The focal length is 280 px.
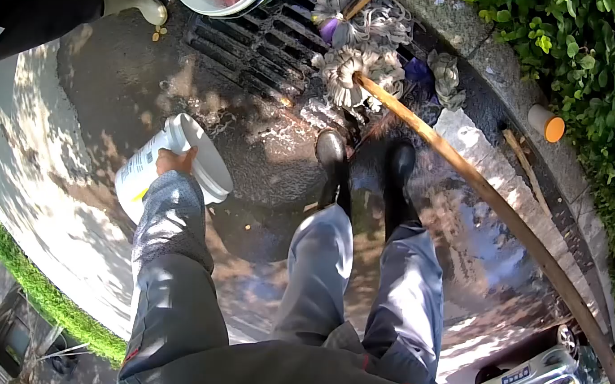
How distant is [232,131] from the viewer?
1.012m

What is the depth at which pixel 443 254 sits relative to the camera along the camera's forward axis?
129.6cm

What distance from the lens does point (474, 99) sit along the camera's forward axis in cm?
78.9

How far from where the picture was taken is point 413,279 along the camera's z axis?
599mm

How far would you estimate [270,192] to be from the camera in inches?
45.75

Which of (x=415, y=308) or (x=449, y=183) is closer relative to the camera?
(x=415, y=308)

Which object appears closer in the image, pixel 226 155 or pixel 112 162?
pixel 226 155

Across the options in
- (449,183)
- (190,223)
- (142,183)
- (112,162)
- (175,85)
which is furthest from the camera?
(112,162)

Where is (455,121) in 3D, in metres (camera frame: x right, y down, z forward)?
(0.523, -0.237, 0.848)

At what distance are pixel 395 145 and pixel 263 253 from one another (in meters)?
0.870

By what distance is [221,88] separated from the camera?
2.984 feet

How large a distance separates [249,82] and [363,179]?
55.7 cm

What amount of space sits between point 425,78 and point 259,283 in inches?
56.47

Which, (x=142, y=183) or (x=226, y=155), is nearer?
(x=142, y=183)

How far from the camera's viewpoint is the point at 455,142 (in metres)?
0.898

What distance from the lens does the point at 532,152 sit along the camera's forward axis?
0.868 metres

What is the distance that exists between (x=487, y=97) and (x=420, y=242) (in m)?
0.572

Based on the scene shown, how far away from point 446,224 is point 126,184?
1255 millimetres

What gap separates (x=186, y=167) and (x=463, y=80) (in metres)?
0.865

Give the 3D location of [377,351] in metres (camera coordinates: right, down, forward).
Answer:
(0.139, 0.335, 0.489)

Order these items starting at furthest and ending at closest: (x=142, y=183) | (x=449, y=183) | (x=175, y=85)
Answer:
(x=449, y=183) > (x=175, y=85) > (x=142, y=183)

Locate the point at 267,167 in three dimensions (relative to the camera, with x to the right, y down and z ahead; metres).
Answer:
(-0.157, -0.098, 1.085)

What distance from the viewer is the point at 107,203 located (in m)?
1.485
